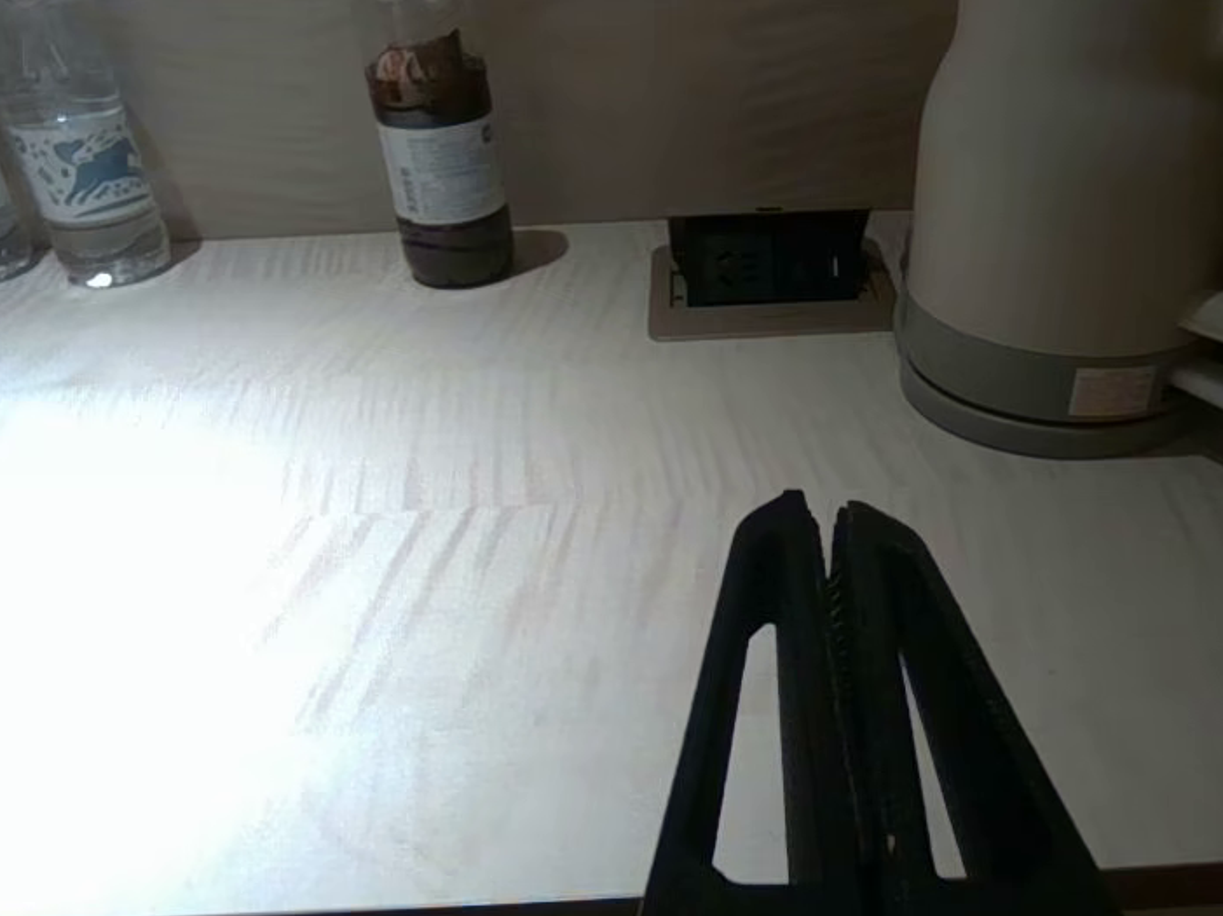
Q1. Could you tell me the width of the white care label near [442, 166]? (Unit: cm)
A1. About 5.9 cm.

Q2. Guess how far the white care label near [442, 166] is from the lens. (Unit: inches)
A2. I'd estimate 24.0 in.

